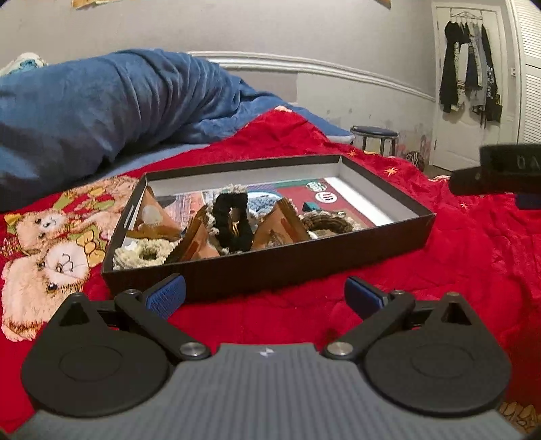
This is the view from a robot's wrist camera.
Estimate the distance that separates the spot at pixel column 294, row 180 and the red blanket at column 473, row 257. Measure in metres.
About 0.282 m.

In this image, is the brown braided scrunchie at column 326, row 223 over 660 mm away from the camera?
Nope.

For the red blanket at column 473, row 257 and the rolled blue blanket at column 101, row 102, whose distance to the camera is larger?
The rolled blue blanket.

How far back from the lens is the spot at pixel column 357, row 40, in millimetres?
About 1367 mm.

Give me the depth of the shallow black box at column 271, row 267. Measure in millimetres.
About 195 mm.

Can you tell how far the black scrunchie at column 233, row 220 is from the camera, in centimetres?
About 22.1 cm.

